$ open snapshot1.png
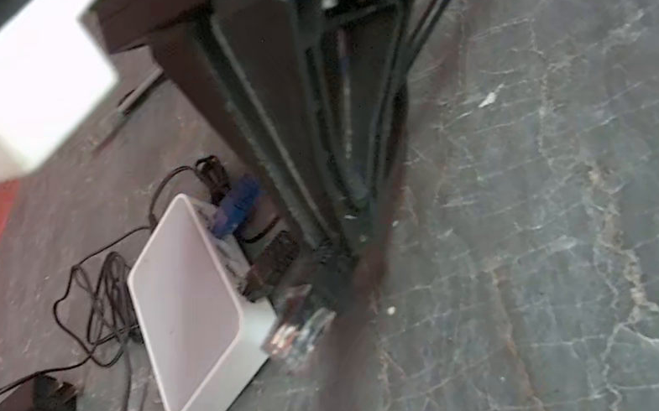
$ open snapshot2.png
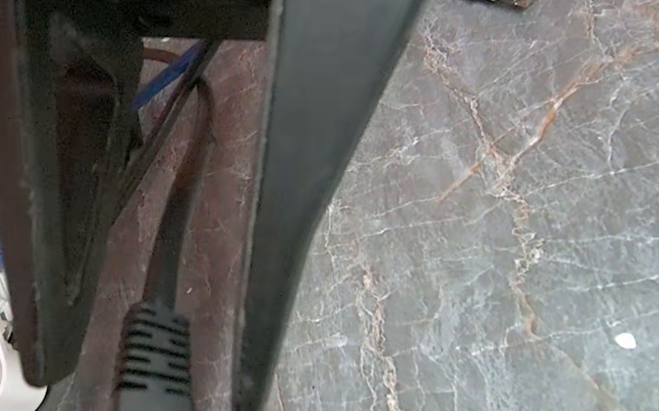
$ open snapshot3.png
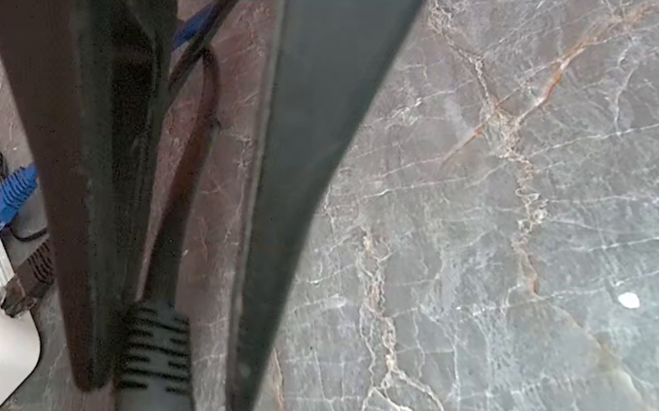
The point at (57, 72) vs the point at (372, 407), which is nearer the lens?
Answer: point at (57, 72)
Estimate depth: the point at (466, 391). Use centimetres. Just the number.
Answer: 19.8
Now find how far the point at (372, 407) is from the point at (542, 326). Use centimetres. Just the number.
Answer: 5.7
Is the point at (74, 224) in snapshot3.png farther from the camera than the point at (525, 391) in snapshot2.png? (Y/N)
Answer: N
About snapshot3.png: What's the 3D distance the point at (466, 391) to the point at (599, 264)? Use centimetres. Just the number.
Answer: 5.6
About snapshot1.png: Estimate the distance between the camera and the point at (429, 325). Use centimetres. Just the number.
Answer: 24.7
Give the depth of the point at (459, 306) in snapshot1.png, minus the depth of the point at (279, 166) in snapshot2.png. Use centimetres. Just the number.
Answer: 16.1
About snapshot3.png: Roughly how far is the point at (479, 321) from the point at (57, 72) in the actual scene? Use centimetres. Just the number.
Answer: 16.9
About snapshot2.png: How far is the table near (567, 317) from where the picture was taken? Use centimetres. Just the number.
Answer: 21.5
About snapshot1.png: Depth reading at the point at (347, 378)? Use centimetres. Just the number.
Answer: 25.5
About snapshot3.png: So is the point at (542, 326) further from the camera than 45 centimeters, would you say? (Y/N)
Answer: N
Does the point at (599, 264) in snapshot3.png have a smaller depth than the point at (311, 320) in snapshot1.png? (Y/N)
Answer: N
